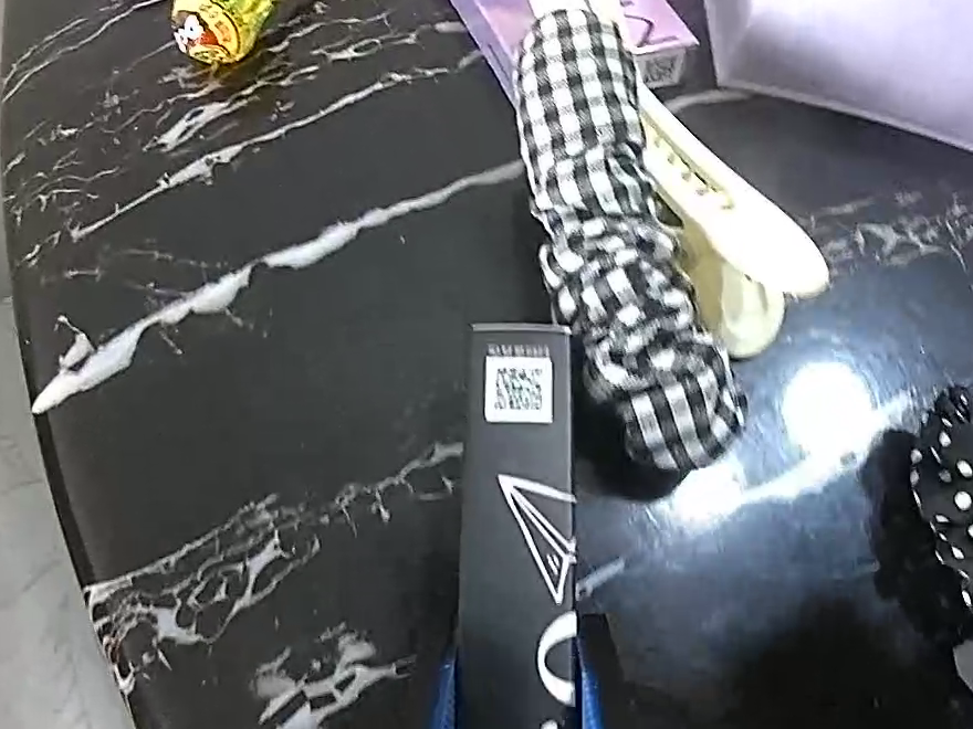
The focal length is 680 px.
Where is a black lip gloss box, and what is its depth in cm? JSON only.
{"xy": [515, 573], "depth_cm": 10.5}
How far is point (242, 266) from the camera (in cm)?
14.5
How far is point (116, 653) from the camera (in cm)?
12.7
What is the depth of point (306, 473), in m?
0.134
